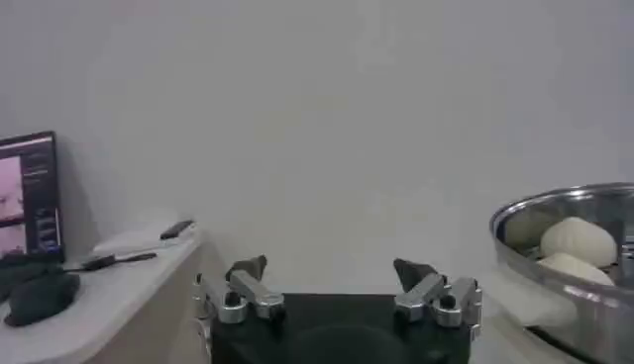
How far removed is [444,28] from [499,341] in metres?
0.49

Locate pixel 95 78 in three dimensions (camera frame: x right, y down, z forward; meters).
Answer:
(-0.413, -0.196, 0.610)

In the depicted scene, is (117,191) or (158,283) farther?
(117,191)

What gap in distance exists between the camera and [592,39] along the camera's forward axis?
532 mm

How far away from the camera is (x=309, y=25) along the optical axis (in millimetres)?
573

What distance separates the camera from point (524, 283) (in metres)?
0.30

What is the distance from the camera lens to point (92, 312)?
0.40 m

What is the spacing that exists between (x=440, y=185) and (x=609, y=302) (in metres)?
0.39

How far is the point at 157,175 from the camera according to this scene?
64.1cm

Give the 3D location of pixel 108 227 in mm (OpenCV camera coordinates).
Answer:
(-423, 93, 665)

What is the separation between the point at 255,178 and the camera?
2.082ft

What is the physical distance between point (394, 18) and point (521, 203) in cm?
36.4

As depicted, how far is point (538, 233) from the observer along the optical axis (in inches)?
17.16

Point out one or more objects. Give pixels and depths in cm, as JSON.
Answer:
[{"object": "steamer", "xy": [570, 259], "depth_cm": 32.2}]

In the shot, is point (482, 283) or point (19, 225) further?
point (19, 225)

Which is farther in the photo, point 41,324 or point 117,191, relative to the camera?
point 117,191

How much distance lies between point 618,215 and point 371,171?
1.161 feet

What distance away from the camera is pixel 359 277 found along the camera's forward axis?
669 mm
